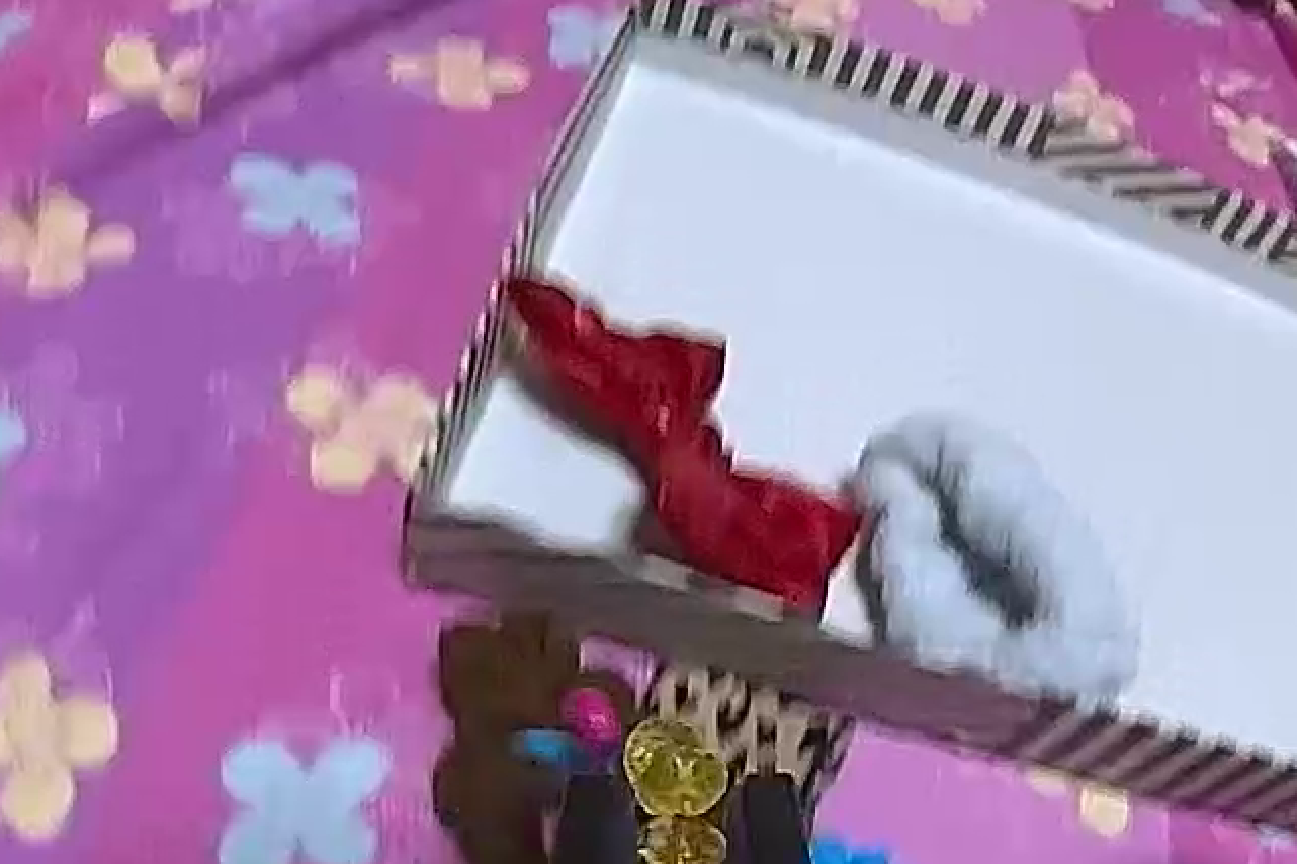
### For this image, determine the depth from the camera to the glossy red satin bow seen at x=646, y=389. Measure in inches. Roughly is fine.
12

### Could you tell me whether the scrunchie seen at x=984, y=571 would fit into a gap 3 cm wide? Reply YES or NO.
NO.

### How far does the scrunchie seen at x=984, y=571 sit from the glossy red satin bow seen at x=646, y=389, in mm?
94

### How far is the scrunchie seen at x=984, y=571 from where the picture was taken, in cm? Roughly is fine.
30

